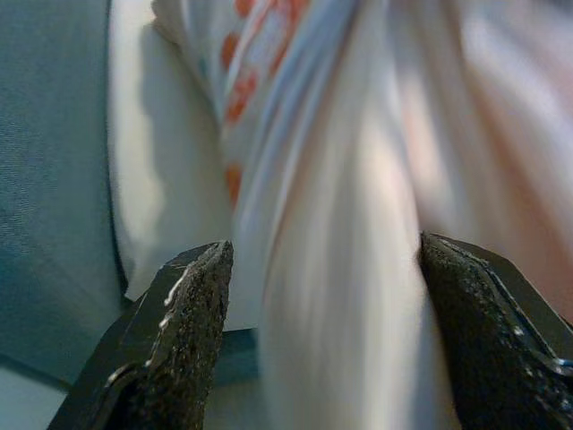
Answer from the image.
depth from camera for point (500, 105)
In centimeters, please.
10.1 centimeters.

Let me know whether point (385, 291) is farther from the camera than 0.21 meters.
No.

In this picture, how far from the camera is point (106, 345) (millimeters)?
65 millimeters.

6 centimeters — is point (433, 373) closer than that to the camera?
No.

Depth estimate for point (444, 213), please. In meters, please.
0.106 meters.

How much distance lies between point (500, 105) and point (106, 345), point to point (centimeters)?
11.2 centimeters.

